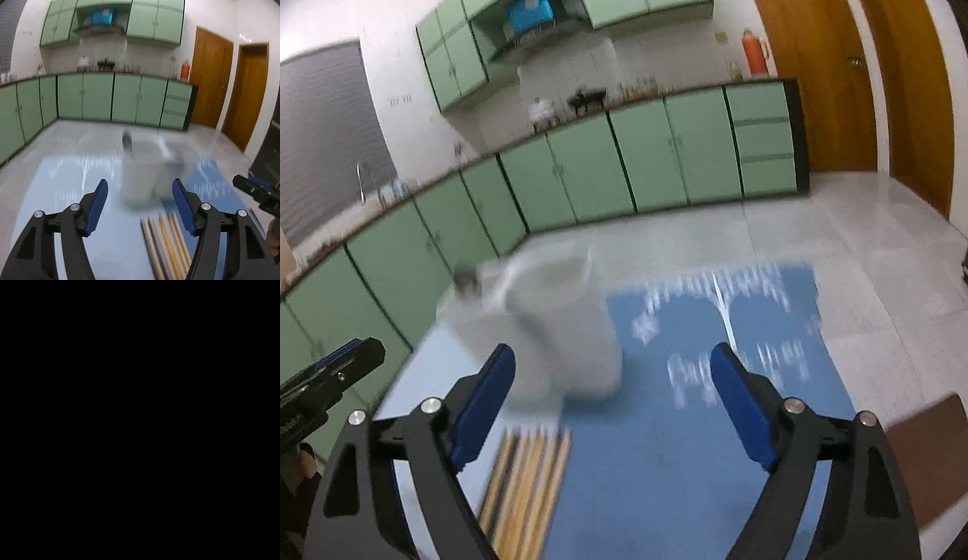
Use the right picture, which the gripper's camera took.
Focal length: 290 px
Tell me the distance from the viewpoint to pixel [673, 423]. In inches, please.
8.5 inches

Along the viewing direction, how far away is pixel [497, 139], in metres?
2.364 metres

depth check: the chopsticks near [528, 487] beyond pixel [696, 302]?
no

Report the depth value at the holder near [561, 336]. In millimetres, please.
214 millimetres

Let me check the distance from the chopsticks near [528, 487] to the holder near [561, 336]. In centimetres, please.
13.7 centimetres

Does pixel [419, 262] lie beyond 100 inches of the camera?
no

